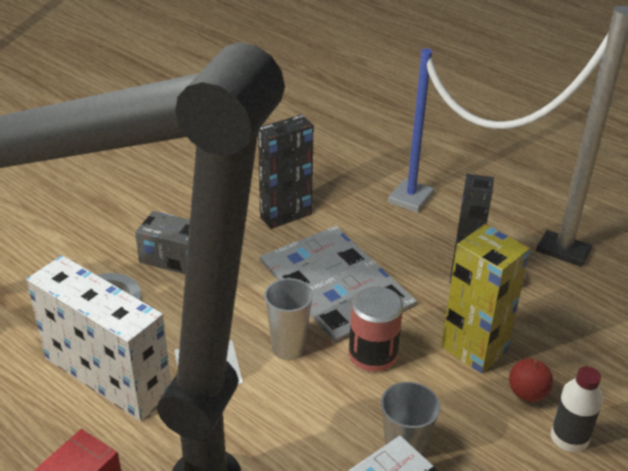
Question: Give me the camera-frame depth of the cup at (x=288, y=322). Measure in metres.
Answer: 1.27

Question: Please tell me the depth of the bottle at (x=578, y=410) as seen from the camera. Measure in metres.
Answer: 1.16

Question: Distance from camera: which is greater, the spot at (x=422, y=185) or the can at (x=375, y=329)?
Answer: spot at (x=422, y=185)

